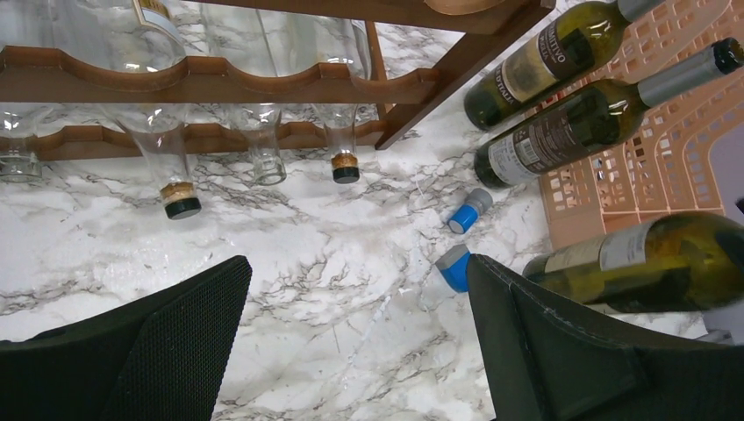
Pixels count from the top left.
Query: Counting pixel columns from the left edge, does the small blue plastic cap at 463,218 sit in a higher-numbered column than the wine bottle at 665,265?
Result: no
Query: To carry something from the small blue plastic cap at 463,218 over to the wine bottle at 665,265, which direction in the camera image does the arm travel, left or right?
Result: right
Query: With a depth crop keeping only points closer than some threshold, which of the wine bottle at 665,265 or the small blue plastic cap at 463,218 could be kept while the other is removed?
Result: the wine bottle
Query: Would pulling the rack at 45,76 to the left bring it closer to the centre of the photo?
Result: no
